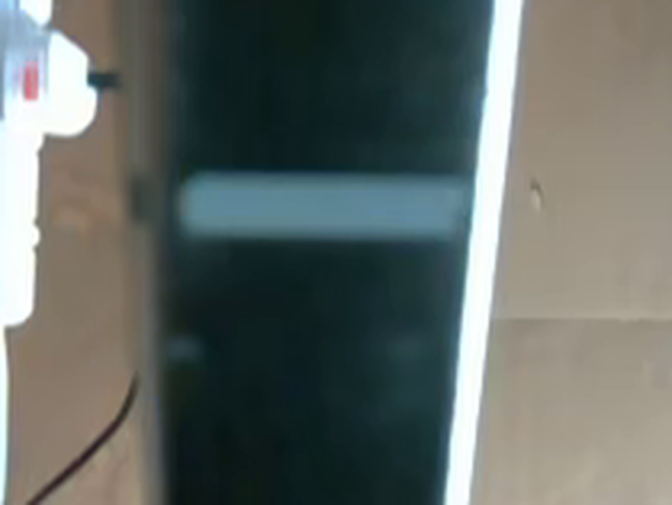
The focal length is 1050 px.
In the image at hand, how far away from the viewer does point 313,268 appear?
0.05 m

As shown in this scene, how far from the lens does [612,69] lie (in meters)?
0.95

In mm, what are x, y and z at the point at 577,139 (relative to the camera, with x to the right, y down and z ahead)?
(217, -102, 954)

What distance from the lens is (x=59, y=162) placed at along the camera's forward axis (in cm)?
71.0

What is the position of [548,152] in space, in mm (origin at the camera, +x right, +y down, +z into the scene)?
(191, -91, 955)

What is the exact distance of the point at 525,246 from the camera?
0.96 m

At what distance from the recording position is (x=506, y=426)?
3.135 feet

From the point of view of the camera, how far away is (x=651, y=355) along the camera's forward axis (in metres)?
0.95

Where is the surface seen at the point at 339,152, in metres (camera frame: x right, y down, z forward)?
(0.000, -0.004, 0.047)

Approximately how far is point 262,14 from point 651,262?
3.113 feet

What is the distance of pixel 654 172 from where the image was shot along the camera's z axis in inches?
37.39

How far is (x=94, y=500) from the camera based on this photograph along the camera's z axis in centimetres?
86.2

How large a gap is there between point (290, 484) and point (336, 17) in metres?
0.02

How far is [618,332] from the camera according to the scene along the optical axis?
3.119ft

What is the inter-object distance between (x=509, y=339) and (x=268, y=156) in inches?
36.50
